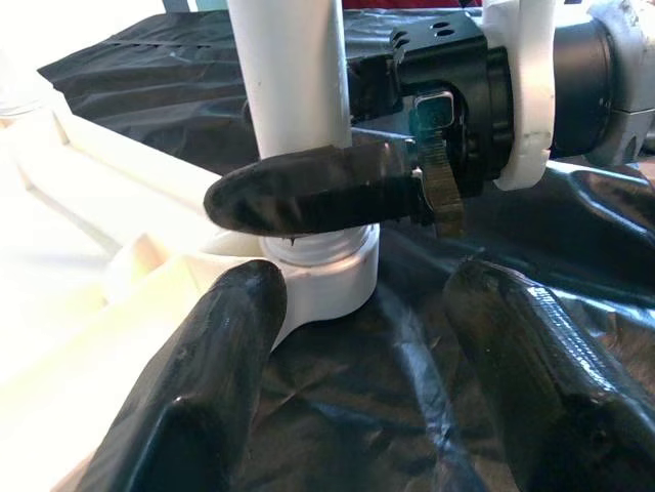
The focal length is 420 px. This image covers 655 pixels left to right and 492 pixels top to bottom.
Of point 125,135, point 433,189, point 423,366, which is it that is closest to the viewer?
point 433,189

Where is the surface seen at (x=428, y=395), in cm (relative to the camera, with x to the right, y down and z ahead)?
(3.3, 5.3, 14.8)

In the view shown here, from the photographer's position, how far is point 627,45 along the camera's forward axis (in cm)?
11.6

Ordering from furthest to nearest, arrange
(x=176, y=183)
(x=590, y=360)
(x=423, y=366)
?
(x=176, y=183)
(x=423, y=366)
(x=590, y=360)

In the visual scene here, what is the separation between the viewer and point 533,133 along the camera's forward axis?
0.388 feet

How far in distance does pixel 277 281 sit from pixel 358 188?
0.115ft

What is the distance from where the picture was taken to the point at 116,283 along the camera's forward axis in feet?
0.498

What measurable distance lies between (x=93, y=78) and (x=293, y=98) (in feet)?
1.345

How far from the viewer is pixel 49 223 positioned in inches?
9.25

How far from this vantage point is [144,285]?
0.133 meters

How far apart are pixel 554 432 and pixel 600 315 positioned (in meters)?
0.132

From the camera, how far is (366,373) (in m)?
0.158

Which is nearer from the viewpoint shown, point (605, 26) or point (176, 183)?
point (605, 26)

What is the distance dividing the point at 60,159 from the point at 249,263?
0.244 m

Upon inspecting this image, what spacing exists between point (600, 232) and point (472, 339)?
14.5 centimetres

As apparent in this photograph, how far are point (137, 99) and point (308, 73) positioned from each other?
0.306 metres

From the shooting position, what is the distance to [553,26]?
11.0cm

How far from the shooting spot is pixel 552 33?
0.110m

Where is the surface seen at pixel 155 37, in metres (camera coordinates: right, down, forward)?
(-0.236, -0.275, 0.538)

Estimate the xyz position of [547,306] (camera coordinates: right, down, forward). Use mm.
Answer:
(36, 10, 70)

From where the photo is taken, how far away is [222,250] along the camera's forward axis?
0.528 feet

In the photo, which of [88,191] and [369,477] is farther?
[88,191]
